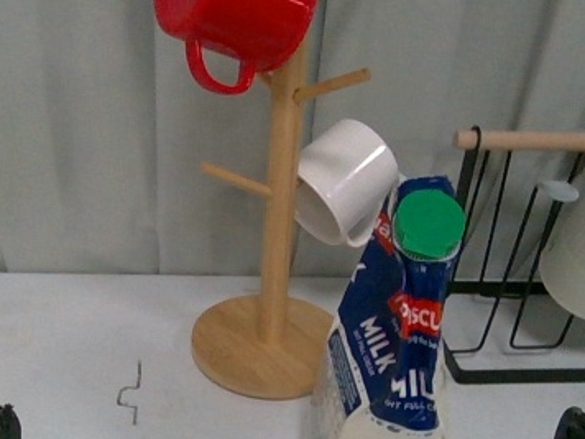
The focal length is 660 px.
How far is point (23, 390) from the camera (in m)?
0.485
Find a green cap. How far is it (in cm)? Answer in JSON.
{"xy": [429, 216], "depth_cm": 29.1}
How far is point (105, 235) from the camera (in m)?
0.591
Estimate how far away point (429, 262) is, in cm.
28.4
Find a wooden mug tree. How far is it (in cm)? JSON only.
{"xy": [257, 342], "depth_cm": 51.8}
